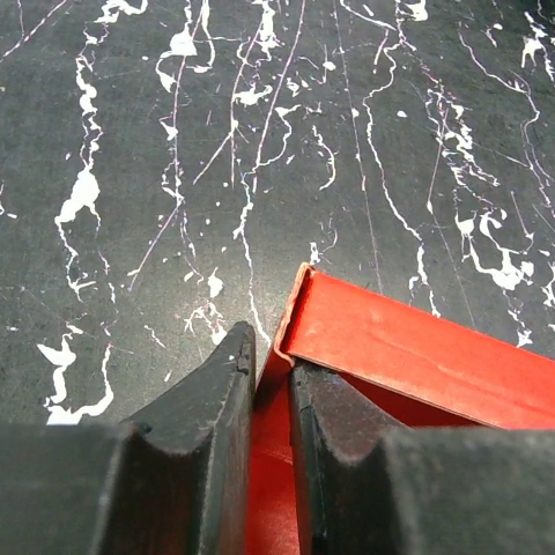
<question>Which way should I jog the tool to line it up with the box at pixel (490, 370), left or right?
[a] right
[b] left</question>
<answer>[a] right</answer>
